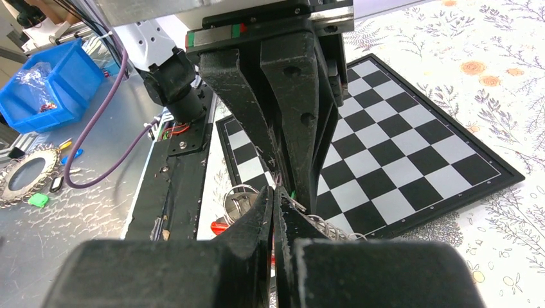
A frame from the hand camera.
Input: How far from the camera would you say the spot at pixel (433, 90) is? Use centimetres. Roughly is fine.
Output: 44 centimetres.
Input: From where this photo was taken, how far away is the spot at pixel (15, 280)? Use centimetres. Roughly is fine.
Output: 43 centimetres.
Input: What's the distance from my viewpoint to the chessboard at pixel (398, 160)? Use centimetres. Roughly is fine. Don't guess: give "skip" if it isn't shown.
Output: 36 centimetres.
